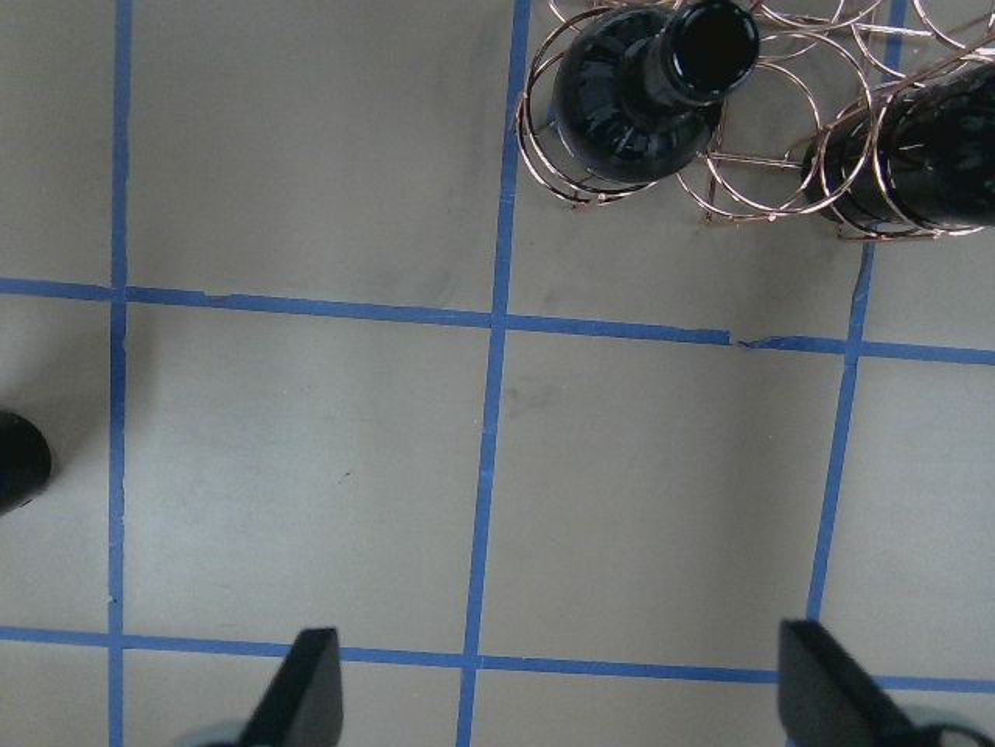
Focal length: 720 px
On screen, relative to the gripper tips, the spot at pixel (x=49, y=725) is lower.
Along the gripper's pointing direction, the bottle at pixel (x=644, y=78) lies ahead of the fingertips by 9.2 centimetres.
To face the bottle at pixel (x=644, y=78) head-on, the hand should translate 3.5 centimetres to the right and 14.9 centimetres up.
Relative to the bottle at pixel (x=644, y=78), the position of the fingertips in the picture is lower.
